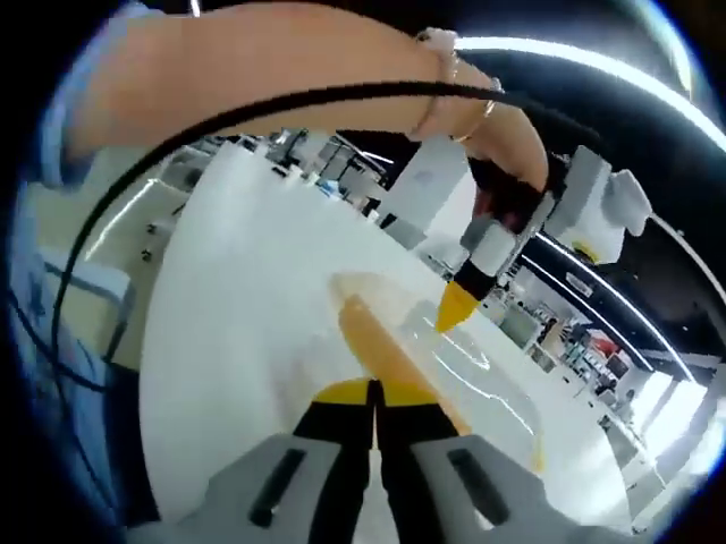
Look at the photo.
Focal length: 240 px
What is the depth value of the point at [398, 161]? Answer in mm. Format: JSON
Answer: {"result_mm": 3653}
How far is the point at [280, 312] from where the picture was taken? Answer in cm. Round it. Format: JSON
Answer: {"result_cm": 22}
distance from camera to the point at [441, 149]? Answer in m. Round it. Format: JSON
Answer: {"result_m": 3.10}
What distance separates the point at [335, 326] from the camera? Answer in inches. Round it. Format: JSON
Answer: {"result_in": 10}
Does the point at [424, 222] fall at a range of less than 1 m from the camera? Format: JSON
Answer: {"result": false}
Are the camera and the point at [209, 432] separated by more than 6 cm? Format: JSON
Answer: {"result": true}
